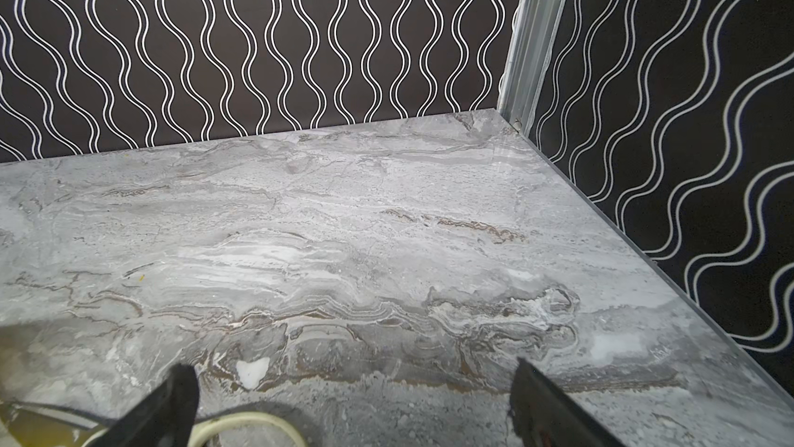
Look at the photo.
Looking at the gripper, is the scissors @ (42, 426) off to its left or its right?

From what I can see, left.

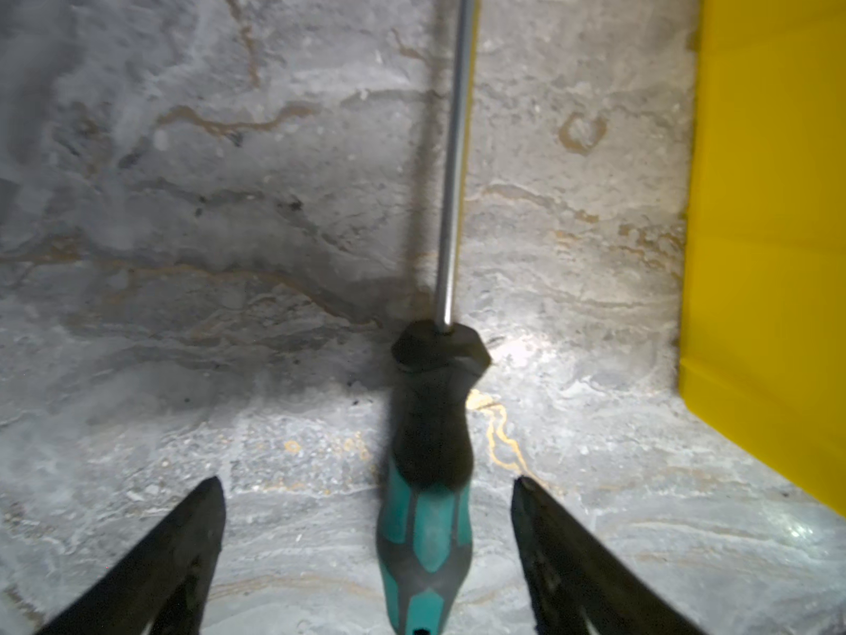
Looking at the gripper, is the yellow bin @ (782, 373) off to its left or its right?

From what I can see, right.

